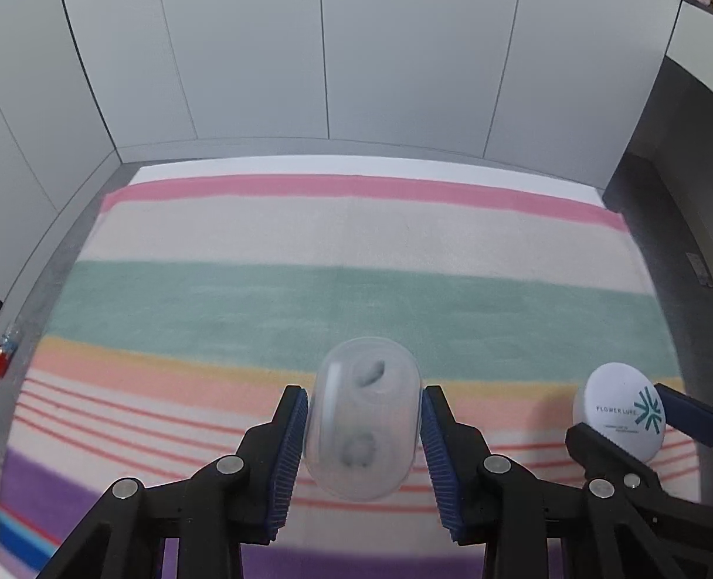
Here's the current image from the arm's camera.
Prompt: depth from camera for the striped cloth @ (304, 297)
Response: Somewhere near 10.1 in.

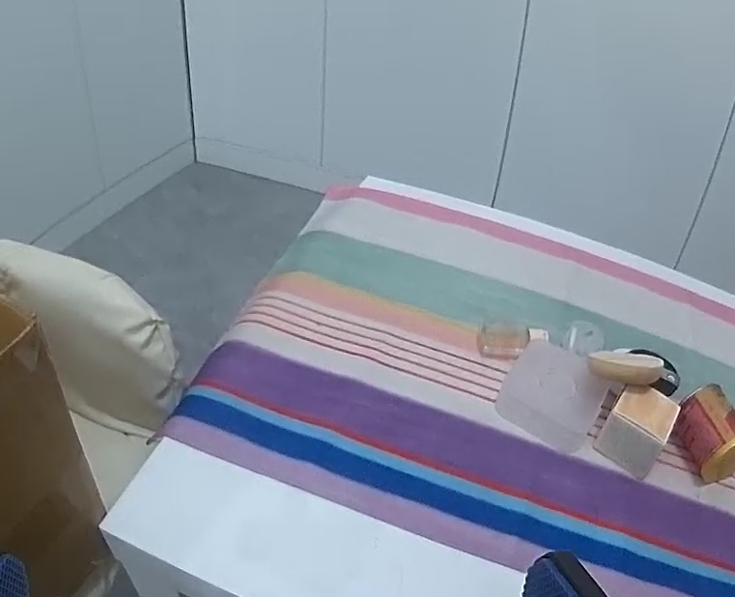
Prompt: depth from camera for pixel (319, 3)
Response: Somewhere near 53.4 in.

